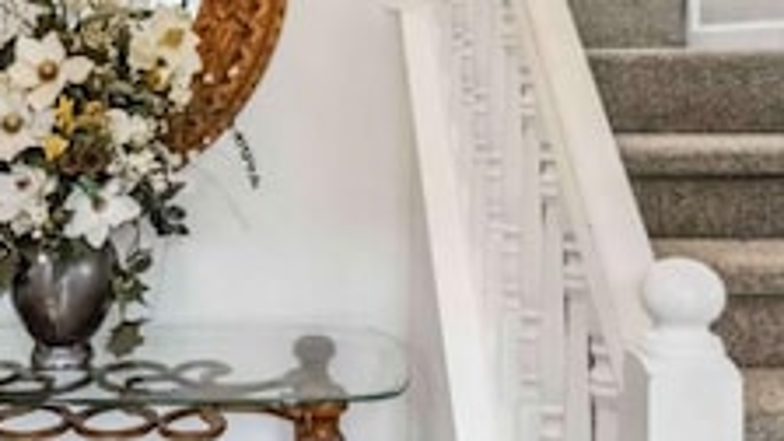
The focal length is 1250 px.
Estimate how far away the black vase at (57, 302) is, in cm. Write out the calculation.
Opposite edges: (64, 252), (62, 369)
True size ≈ 22.8 cm
Size in the image = √((64 - 62)² + (369 - 252)²) = 117 px
Distance = focal length · true size / size in the image = 1250 · 22.8 / 117 = 243.6 cm
